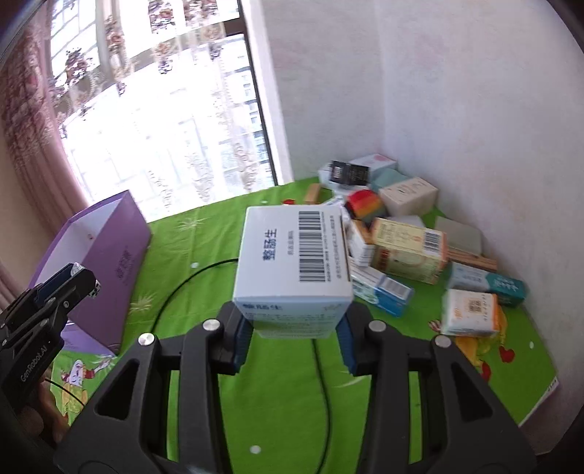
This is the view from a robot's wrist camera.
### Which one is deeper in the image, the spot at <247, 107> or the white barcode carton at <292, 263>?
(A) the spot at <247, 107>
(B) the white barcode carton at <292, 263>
A

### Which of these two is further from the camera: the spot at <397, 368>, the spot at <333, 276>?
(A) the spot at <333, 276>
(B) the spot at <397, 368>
A

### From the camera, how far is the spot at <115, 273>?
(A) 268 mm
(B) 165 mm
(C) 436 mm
A

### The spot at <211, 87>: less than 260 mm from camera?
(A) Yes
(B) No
B

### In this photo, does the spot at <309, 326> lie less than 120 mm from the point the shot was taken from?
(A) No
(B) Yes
B

